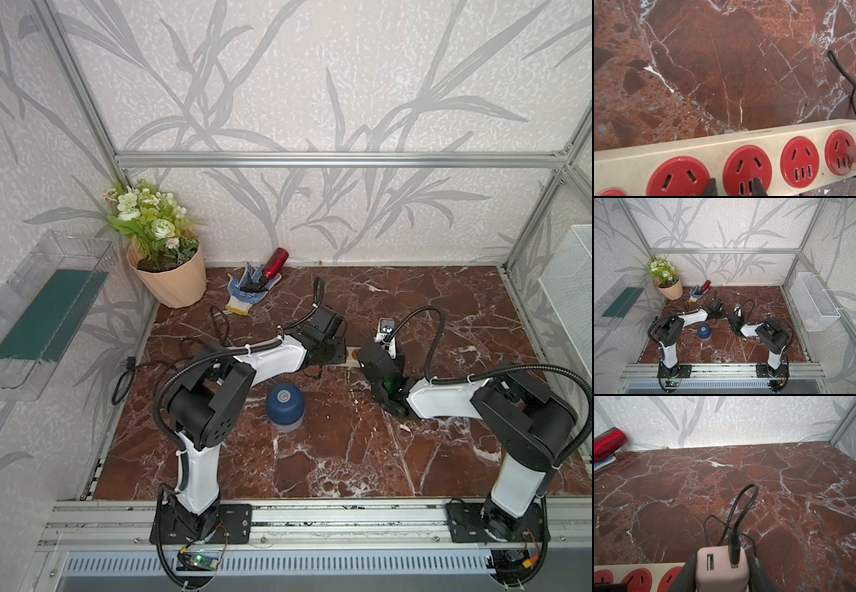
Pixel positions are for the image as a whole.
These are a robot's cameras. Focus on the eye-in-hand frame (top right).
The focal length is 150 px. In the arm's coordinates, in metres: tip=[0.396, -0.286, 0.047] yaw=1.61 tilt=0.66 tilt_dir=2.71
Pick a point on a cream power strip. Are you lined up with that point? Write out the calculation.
Cream power strip: pixel (623, 166)
Spot straight below the gripper: (730, 183)
Gap right in the picture ≈ -0.061 m
Gap up in the picture ≈ 0.015 m
Picture right, in the arm's axes = (cos(yaw), sin(yaw)) = (cos(1.61), sin(1.61)) = (-0.039, 0.999)
Picture up, in the arm's axes = (-sin(yaw), cos(yaw)) = (-0.999, -0.039)
Move = gap right * picture right + gap up * picture up = -0.061 * (-0.039, 0.999) + 0.015 * (-0.999, -0.039) = (-0.013, -0.062) m
Goal = tip + move = (0.396, -0.286) + (-0.013, -0.062) = (0.383, -0.348) m
Distance to move = sqrt((-0.013)^2 + (-0.062)^2) = 0.063 m
Lined up (within 0.02 m)? 0.063 >= 0.02, so no
